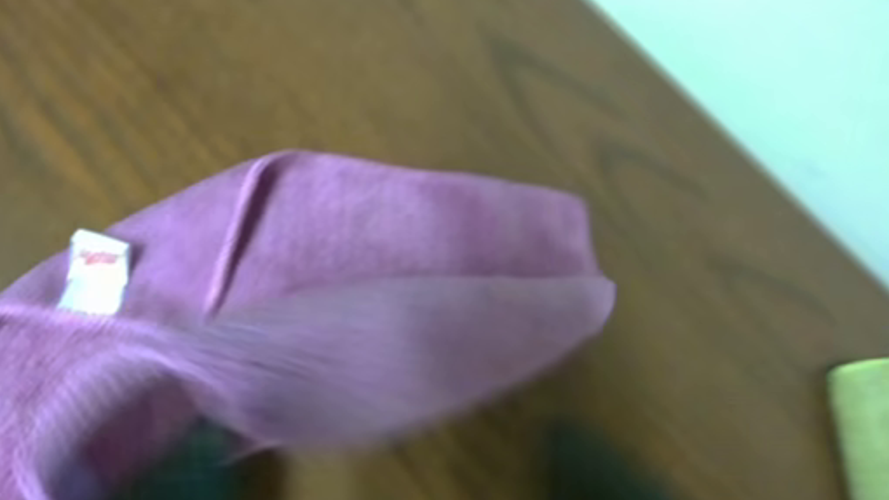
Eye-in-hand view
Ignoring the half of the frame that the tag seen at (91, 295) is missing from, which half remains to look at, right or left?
left

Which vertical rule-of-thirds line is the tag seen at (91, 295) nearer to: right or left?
left

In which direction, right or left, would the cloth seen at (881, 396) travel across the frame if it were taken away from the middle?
right

